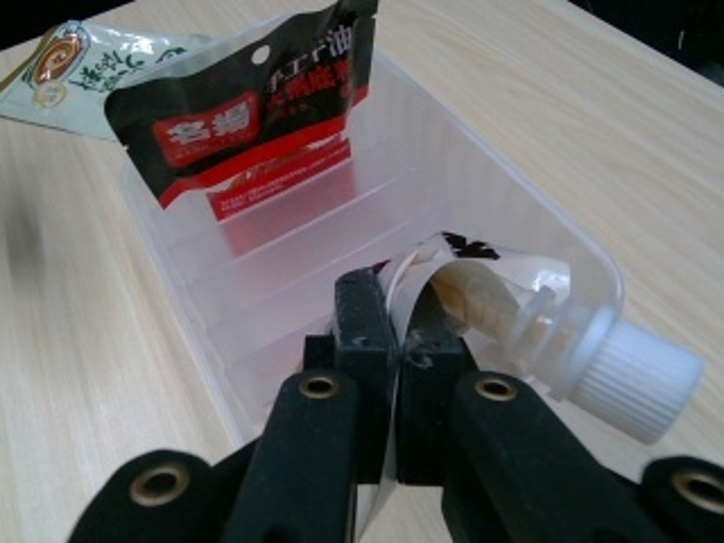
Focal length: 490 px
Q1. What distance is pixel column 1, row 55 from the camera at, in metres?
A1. 0.433 m

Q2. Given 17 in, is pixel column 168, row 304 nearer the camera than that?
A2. Yes

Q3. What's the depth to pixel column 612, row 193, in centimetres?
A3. 31.3 cm

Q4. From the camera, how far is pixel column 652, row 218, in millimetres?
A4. 301 mm

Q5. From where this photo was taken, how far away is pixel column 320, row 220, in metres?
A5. 0.263 m

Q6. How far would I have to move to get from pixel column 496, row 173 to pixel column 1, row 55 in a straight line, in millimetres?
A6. 479 mm

